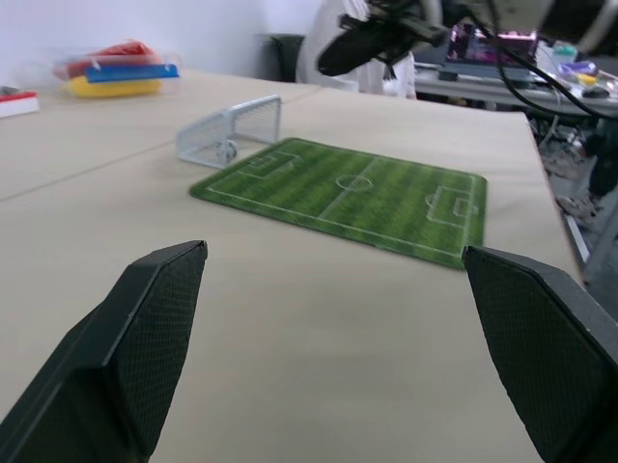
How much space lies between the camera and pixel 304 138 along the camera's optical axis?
46.6cm

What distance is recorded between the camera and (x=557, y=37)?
314mm

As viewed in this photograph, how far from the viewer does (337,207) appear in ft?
0.990

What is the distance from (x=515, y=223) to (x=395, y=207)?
9.5cm

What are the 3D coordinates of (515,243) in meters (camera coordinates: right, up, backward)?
(0.148, -0.008, -0.271)

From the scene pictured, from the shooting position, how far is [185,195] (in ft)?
1.026

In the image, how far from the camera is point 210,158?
0.375 m

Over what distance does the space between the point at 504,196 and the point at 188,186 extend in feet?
0.928

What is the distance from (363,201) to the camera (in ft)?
1.032

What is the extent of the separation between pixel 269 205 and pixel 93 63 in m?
0.464

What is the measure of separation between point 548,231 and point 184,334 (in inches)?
11.75

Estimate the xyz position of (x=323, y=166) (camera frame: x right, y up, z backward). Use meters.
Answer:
(0.015, 0.066, -0.381)

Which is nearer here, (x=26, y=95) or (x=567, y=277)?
(x=567, y=277)

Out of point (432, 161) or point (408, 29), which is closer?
point (408, 29)

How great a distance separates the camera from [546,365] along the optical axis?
67 millimetres

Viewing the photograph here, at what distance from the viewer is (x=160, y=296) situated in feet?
0.234

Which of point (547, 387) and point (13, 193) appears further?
point (13, 193)

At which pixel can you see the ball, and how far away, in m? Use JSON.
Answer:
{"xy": [228, 152], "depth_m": 0.362}
